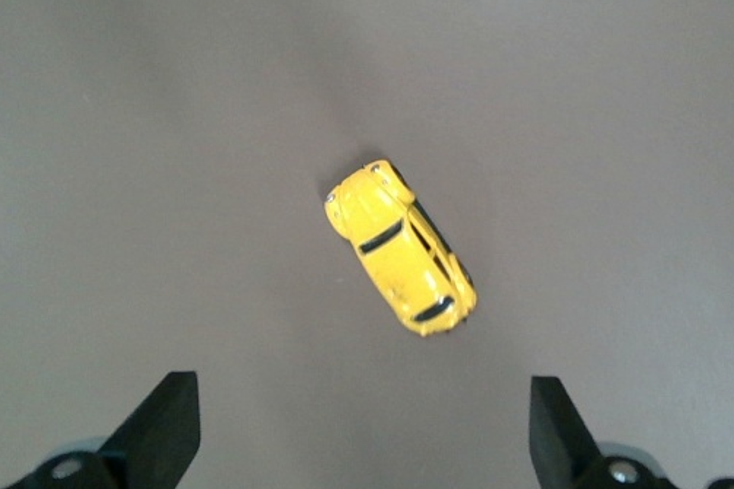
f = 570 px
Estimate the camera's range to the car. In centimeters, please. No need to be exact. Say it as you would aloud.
thirty centimetres
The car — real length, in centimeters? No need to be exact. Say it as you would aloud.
ten centimetres
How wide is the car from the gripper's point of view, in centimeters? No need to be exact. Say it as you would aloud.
five centimetres
